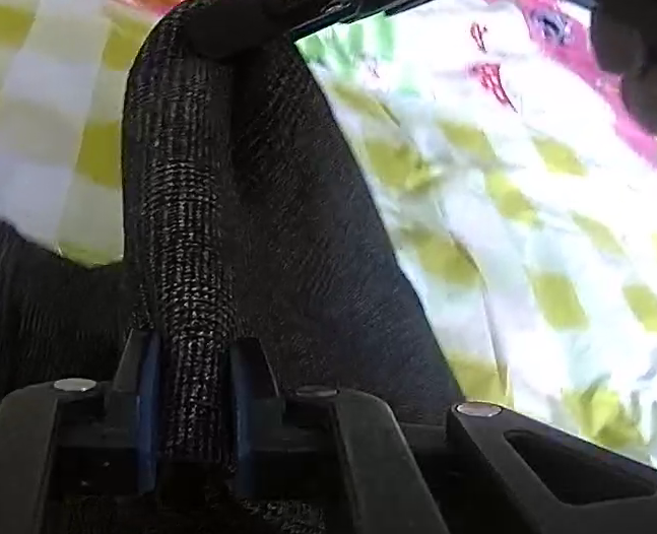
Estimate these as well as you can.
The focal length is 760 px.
Depth of the spot at pixel (120, 41) from the viewer in centimetres? Round it. 49 cm
Depth of the spot at pixel (638, 524) from the viewer in centimetres? Round it. 7 cm
Depth of the spot at pixel (531, 482) from the viewer in centimetres? Round it. 8 cm
Depth of the spot at pixel (378, 442) from the viewer in centimetres? Round it. 9 cm
